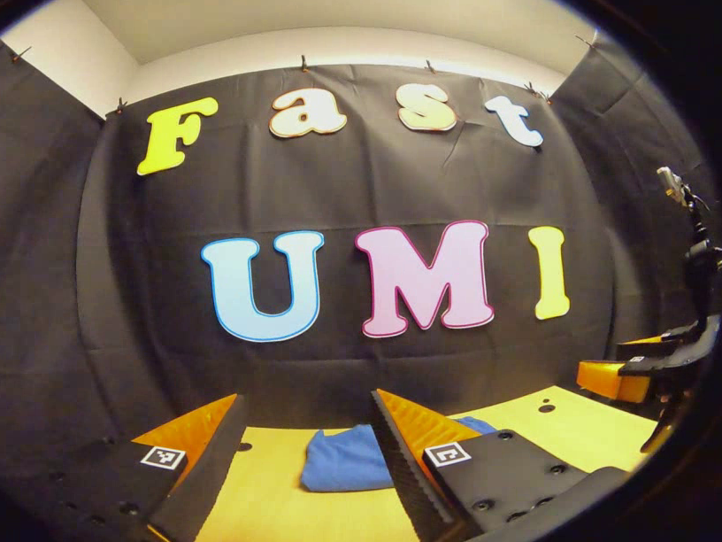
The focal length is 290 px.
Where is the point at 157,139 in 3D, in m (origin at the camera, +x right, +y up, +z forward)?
(-0.663, 0.529, 0.683)

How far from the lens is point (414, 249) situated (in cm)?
71.8

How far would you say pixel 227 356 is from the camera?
68.8 cm

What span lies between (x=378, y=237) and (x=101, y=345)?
0.894 metres

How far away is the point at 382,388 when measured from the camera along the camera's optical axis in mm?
707

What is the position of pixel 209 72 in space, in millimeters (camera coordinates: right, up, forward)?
(-546, 933, 747)

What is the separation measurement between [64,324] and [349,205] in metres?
0.919

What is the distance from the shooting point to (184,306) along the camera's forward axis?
683 mm

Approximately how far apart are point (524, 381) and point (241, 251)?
95.5cm

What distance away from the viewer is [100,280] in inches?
23.34

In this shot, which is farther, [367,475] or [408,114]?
[408,114]

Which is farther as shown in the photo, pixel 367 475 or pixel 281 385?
pixel 281 385

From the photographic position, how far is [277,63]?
763 mm

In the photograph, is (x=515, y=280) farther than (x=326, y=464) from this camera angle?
Yes

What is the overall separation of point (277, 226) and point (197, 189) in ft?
0.953

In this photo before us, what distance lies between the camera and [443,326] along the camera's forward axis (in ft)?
2.339

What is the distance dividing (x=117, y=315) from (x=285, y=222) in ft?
2.057

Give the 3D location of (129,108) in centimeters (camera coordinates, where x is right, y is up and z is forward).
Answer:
(-90.0, 79.8, 68.3)

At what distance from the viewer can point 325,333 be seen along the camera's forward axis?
0.705 m

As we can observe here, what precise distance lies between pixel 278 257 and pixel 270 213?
0.136m

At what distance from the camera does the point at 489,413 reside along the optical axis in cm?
67.7
